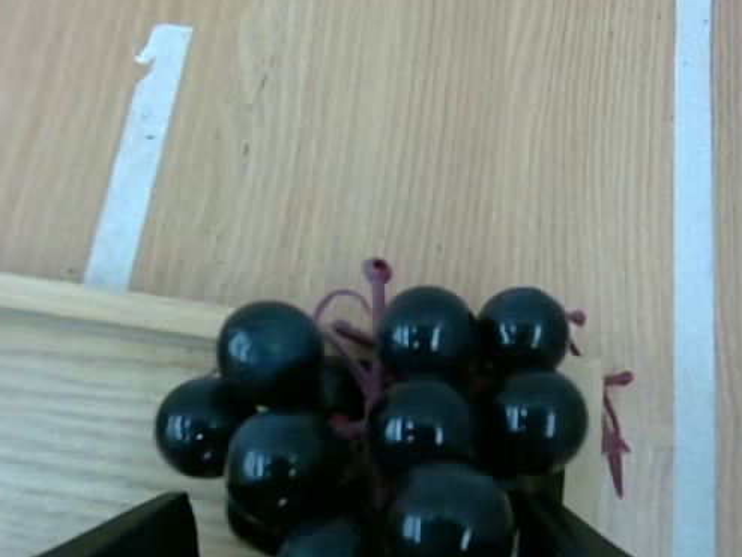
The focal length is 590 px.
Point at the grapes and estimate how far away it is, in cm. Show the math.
Location: (391, 418)
Opposite edges: (369, 438), (473, 413)
Size in the image = √((473 - 369)² + (438 - 413)²) = 107 px
Physical size ≈ 1.8 cm
Distance from the camera = focal length · physical size / size in the image = 590 · 1.8 / 107 = 9.9 cm
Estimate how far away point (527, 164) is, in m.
0.17
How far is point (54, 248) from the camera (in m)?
0.16
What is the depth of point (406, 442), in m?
0.10
